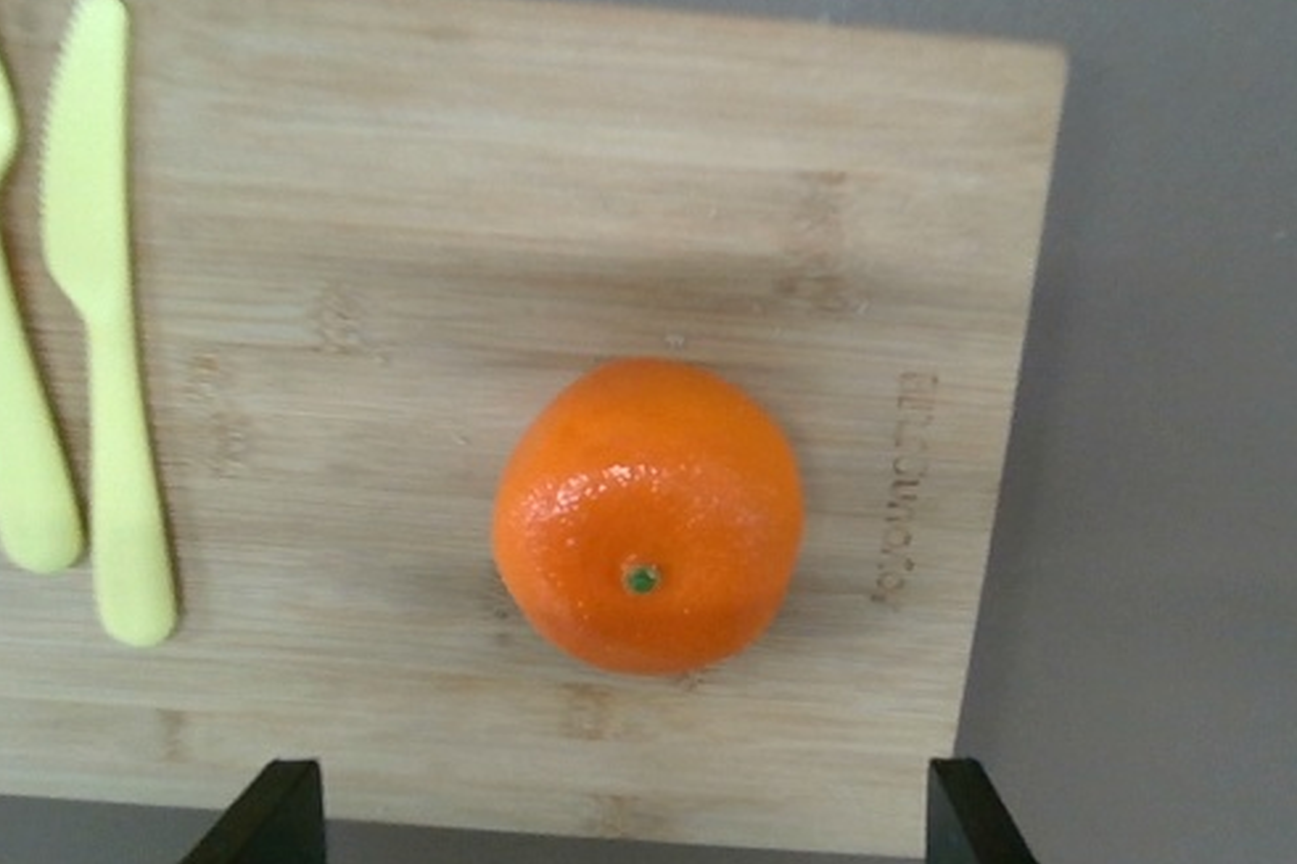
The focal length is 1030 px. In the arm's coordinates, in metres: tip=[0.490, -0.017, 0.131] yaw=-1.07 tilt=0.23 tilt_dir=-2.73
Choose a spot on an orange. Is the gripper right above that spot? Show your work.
Orange: pixel (645, 529)
Where the gripper would land: (650, 588)
Gap right in the image ~ 0.000 m
Gap up in the image ~ 0.013 m
Image right, in the arm's axes = (cos(yaw), sin(yaw)) = (cos(-1.07), sin(-1.07)) = (0.480, -0.877)
Image up, in the arm's axes = (-sin(yaw), cos(yaw)) = (0.877, 0.480)
Move = gap right * image right + gap up * image up = 0.000 * (0.480, -0.877) + 0.013 * (0.877, 0.480) = (0.011, 0.006) m
New position = tip + move = (0.490, -0.017) + (0.011, 0.006) = (0.501, -0.011) m
Distance to move = sqrt(0.011**2 + 0.006**2) = 0.013 m
Lined up (within 0.02 m)? 0.013 < 0.02, so yes
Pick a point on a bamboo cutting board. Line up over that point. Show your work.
Bamboo cutting board: pixel (416, 204)
Where the gripper would land: (650, 588)
Gap right in the image ~ -0.059 m
Gap up in the image ~ 0.077 m
Image right, in the arm's axes = (cos(yaw), sin(yaw)) = (cos(-1.07), sin(-1.07)) = (0.480, -0.877)
Image up, in the arm's axes = (-sin(yaw), cos(yaw)) = (0.877, 0.480)
Move = gap right * image right + gap up * image up = -0.059 * (0.480, -0.877) + 0.077 * (0.877, 0.480) = (0.039, 0.089) m
New position = tip + move = (0.490, -0.017) + (0.039, 0.089) = (0.529, 0.072) m
Distance to move = sqrt(0.039**2 + 0.089**2) = 0.097 m
Lined up to begin with (within 0.02 m)? 0.097 >= 0.02, so no
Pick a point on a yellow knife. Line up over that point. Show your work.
Yellow knife: pixel (88, 239)
Where the gripper would land: (650, 588)
Gap right in the image ~ -0.142 m
Gap up in the image ~ 0.071 m
Image right, in the arm's axes = (cos(yaw), sin(yaw)) = (cos(-1.07), sin(-1.07)) = (0.480, -0.877)
Image up, in the arm's axes = (-sin(yaw), cos(yaw)) = (0.877, 0.480)
Move = gap right * image right + gap up * image up = -0.142 * (0.480, -0.877) + 0.071 * (0.877, 0.480) = (-0.006, 0.159) m
New position = tip + move = (0.490, -0.017) + (-0.006, 0.159) = (0.484, 0.142) m
Distance to move = sqrt((-0.006)**2 + 0.159**2) = 0.159 m
Lined up to begin with (within 0.02 m)? 0.159 >= 0.02, so no
